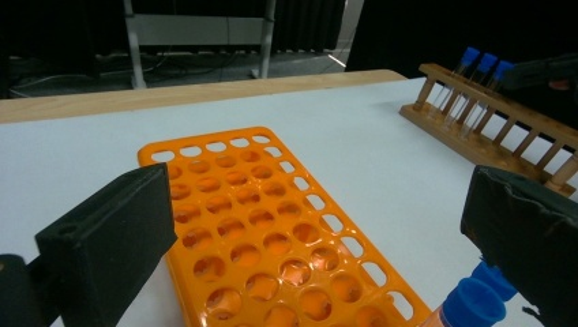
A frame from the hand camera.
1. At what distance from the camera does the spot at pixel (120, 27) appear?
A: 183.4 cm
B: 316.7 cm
A
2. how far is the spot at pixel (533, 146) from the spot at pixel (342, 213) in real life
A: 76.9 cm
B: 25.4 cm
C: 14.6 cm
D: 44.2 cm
D
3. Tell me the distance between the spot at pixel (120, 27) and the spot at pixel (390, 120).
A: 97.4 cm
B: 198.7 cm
B
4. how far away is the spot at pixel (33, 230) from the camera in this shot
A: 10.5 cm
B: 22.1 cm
B
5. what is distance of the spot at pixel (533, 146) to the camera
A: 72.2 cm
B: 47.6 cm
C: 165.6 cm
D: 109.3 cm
B
